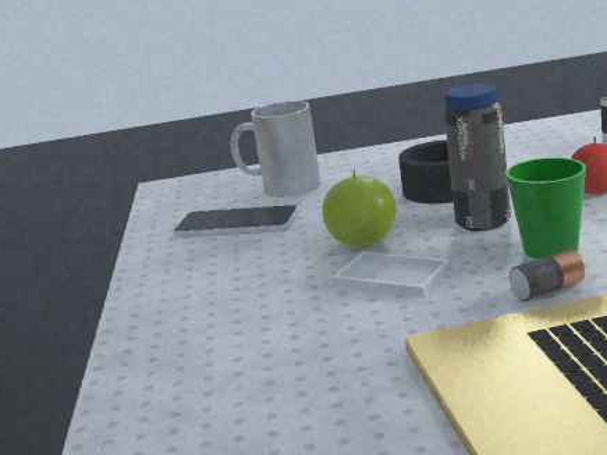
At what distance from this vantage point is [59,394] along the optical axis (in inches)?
112.05

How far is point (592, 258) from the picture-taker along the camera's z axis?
1.008 metres

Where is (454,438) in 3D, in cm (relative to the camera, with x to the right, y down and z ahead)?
(11.1, 15.5, 74.8)

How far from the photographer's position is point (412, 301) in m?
0.975

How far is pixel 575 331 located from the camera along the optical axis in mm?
848

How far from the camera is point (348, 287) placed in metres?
1.022

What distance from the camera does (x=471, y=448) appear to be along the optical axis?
716 mm

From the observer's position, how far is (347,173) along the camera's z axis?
1.377 meters

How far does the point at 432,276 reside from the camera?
3.268 feet

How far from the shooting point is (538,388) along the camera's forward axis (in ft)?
2.538
